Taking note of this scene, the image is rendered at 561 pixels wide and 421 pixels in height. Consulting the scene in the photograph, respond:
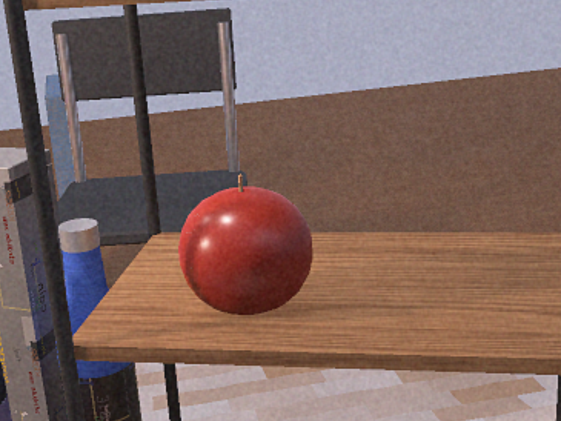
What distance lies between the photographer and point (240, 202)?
517mm

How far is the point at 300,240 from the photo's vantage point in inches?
20.44

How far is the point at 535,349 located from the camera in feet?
1.587

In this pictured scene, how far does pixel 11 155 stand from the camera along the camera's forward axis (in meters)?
0.688

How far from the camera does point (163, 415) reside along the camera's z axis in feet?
2.746

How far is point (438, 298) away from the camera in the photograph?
0.551 metres

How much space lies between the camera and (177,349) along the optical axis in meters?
0.505

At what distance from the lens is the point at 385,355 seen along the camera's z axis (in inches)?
19.18

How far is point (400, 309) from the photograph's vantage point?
0.539m
